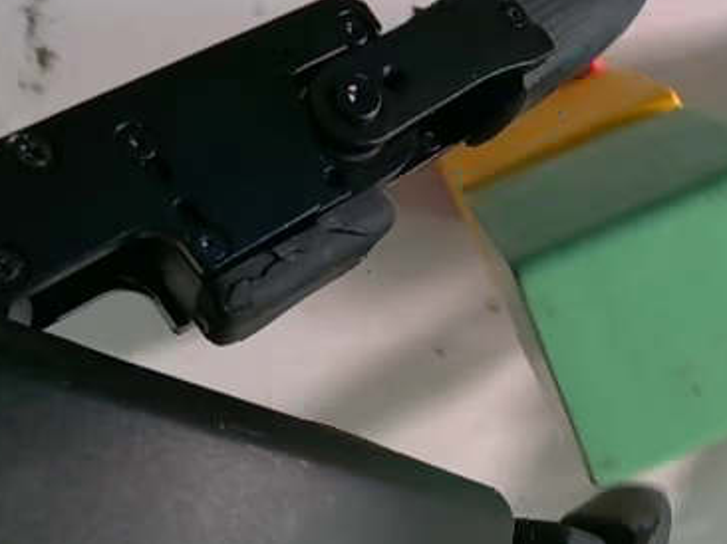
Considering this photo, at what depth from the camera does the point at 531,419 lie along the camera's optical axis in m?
0.291

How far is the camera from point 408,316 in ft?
0.902

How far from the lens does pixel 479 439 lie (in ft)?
0.963

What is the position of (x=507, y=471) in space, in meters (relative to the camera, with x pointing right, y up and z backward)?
(0.056, -0.078, -0.299)

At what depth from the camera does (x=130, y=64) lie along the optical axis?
0.245 m

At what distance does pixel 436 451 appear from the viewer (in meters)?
0.295

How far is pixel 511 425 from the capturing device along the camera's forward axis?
29.2 centimetres

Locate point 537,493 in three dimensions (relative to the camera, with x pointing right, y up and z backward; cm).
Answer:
(6.9, -8.8, -30.3)

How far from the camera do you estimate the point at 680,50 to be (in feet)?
0.805

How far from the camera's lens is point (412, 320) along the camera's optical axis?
0.905ft

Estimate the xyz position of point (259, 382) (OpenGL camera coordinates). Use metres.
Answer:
(-0.036, -0.039, -0.281)

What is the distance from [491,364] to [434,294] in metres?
0.035

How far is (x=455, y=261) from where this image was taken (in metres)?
0.268
